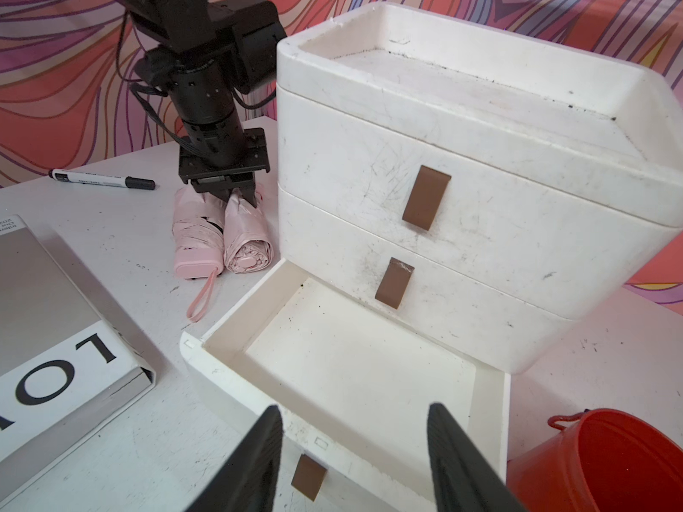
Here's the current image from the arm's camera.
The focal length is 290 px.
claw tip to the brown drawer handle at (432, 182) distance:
142 mm
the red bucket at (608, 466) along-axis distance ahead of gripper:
72 mm
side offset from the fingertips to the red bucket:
right 197 mm
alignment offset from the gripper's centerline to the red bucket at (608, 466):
right 197 mm; down 152 mm
